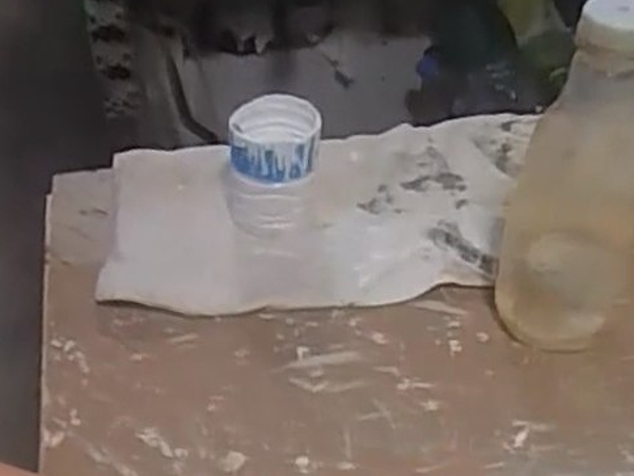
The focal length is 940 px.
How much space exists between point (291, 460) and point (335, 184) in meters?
0.27

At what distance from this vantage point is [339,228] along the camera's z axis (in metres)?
0.72

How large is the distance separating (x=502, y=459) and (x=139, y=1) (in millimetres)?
1266

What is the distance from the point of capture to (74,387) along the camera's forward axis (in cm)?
59.7

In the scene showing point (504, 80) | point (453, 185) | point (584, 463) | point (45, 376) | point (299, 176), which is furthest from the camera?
point (504, 80)

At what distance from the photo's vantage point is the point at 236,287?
0.66m

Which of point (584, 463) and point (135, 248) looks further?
point (135, 248)

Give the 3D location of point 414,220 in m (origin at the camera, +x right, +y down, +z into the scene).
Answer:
(0.075, -0.013, 0.735)

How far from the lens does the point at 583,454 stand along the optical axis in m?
0.56

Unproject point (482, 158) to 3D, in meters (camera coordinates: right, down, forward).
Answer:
(0.138, -0.067, 0.796)

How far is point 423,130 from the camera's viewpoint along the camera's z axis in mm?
823

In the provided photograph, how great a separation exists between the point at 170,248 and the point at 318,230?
0.373 feet

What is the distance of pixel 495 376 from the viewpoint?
0.61 meters

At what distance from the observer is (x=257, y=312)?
65.2 cm

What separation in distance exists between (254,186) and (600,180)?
261 mm

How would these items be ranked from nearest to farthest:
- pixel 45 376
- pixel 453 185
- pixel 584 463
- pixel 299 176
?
pixel 584 463 < pixel 45 376 < pixel 299 176 < pixel 453 185

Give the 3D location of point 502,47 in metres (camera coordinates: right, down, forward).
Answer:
(0.309, -0.318, 1.597)

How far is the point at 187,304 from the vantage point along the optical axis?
0.65 metres

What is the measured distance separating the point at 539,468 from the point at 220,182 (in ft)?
1.16

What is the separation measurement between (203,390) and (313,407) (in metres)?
0.07

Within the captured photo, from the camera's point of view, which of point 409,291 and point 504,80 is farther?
point 504,80

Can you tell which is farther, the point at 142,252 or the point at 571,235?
the point at 142,252

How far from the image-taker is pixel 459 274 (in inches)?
26.42
